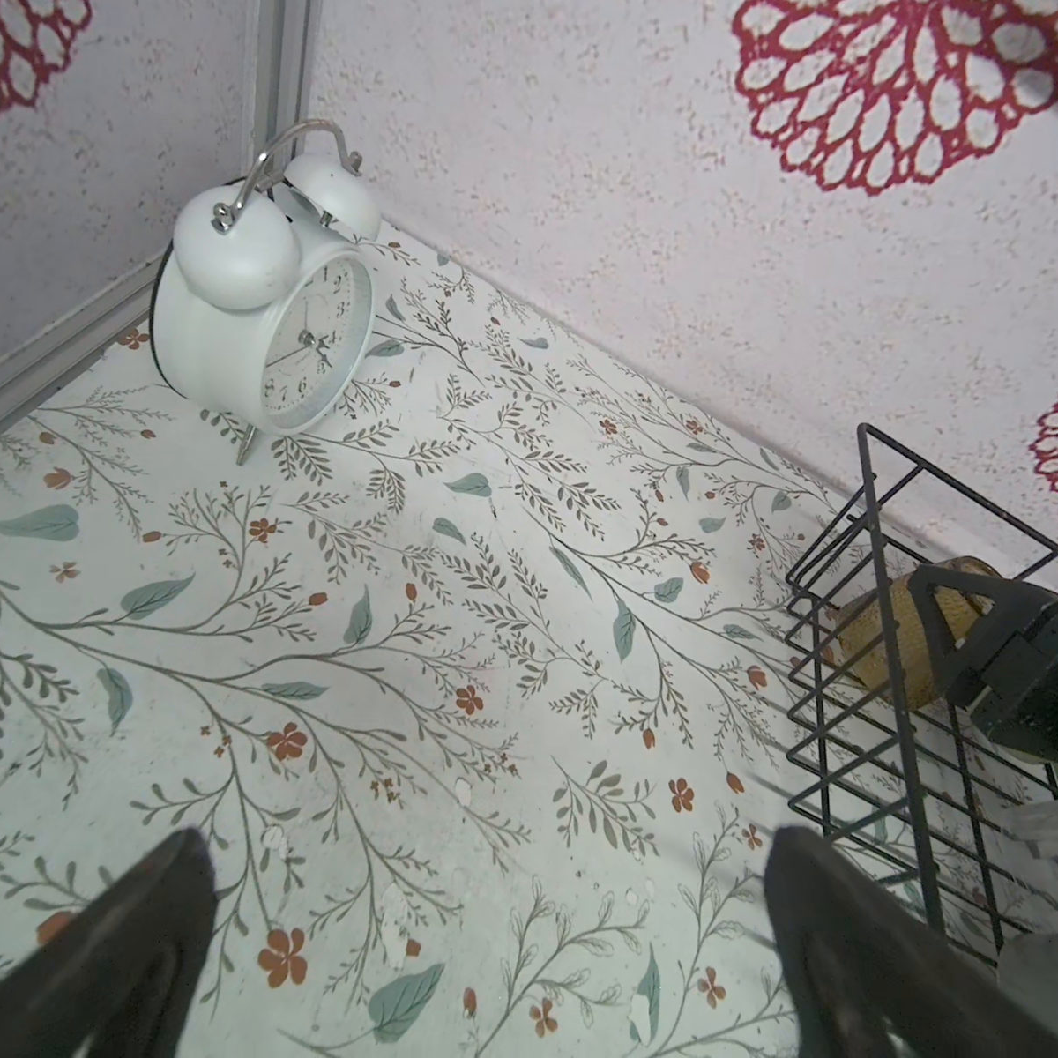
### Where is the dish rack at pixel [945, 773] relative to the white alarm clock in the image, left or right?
Right

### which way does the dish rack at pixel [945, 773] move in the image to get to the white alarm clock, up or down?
Up

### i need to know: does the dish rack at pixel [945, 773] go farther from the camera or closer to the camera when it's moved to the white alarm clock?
Closer

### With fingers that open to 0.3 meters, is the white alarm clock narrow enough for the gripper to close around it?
Yes

